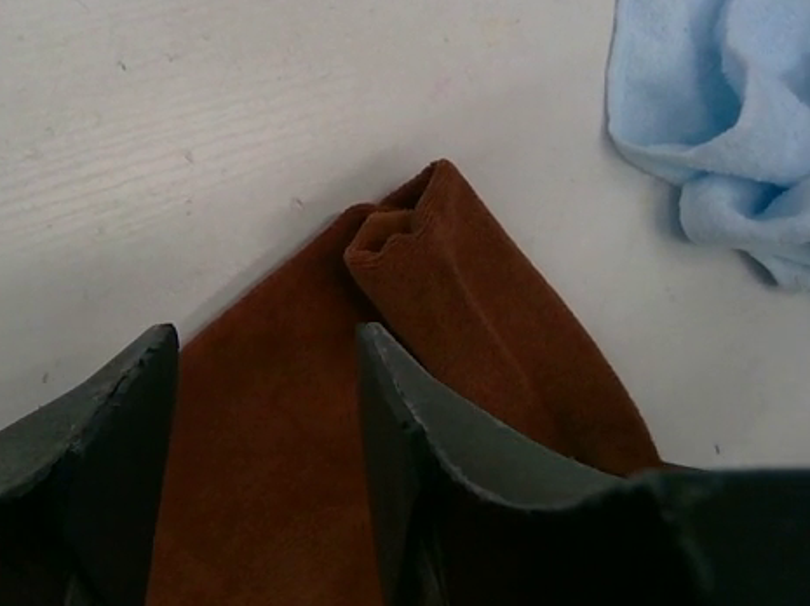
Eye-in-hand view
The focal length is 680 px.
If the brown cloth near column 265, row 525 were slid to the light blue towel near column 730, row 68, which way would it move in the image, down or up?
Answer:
Up.
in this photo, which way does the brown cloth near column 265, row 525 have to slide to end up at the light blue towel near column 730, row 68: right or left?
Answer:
Right.
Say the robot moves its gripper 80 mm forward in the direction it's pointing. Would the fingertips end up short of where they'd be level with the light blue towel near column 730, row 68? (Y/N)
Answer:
Y.
